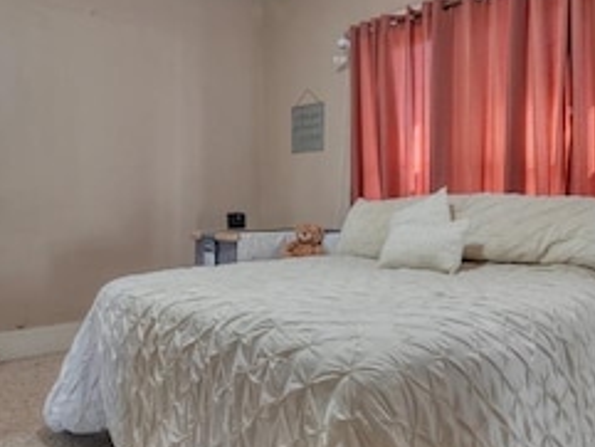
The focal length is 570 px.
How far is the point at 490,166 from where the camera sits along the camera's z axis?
3104mm

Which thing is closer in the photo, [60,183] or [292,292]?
[292,292]

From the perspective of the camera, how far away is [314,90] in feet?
13.8

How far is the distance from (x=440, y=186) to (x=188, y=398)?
214 centimetres

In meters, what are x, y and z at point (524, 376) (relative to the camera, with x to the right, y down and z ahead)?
(0.57, 0.38, 1.44)

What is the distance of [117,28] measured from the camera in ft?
12.9

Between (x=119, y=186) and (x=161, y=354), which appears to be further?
(x=119, y=186)

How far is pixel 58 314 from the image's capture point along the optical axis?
377 cm

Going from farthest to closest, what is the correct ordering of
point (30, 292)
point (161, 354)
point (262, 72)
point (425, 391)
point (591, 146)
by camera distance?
point (262, 72) → point (30, 292) → point (591, 146) → point (161, 354) → point (425, 391)

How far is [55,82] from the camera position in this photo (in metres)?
3.69

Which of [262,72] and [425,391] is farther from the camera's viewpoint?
[262,72]

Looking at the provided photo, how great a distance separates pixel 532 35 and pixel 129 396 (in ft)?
8.14

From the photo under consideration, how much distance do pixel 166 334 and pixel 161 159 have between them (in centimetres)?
269

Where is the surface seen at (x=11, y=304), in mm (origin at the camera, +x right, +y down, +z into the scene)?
(-1811, 513, 3566)

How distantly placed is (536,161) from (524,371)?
1.73 metres

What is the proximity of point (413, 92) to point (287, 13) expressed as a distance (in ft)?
5.04

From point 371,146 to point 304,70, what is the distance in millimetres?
1023

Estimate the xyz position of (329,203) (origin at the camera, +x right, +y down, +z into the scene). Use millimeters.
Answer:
(231, -146, 4150)

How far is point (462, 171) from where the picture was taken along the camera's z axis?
319 cm

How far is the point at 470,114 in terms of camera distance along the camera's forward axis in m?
3.16

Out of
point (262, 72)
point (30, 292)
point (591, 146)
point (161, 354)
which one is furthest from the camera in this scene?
point (262, 72)

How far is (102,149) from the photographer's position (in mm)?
3925

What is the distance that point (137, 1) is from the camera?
4.01 meters
